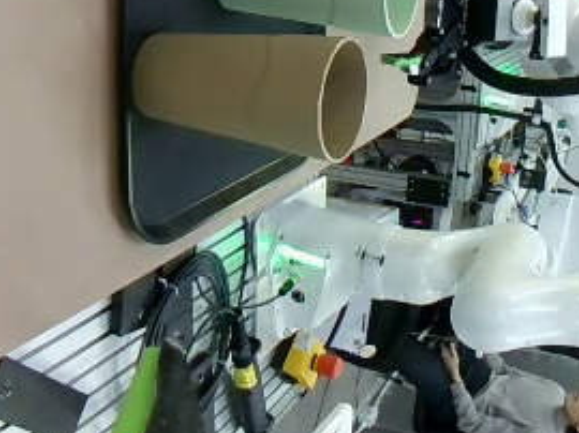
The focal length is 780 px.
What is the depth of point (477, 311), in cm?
100.5
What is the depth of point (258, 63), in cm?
51.2
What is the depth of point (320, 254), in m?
1.104
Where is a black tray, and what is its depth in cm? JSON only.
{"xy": [183, 174], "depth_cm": 64.0}
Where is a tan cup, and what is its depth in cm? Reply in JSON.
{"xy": [277, 93], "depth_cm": 50.0}
